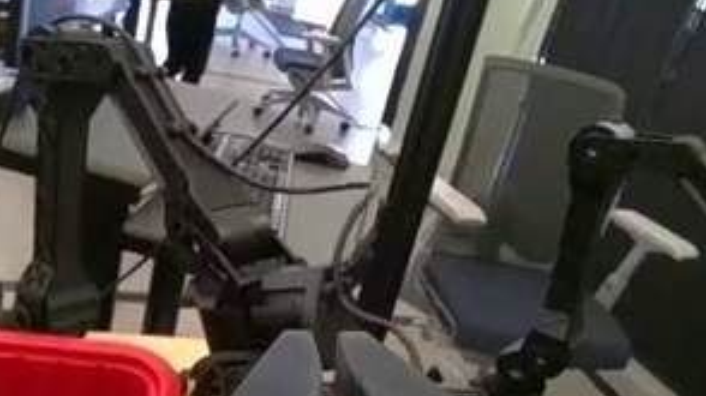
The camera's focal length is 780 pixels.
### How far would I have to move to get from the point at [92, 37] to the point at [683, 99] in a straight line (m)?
2.89

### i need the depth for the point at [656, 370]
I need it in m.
3.10

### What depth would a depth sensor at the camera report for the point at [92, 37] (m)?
0.66

